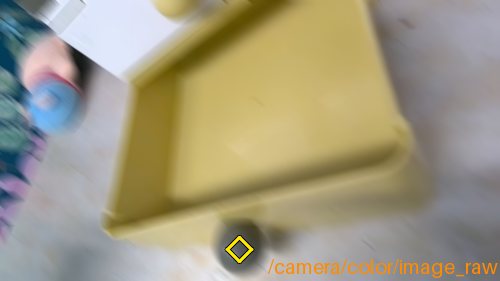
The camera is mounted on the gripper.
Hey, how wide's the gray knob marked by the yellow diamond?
For the gray knob marked by the yellow diamond, the width is 0.03 m.
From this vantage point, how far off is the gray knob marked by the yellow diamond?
The camera is separated from the gray knob marked by the yellow diamond by 0.17 m.
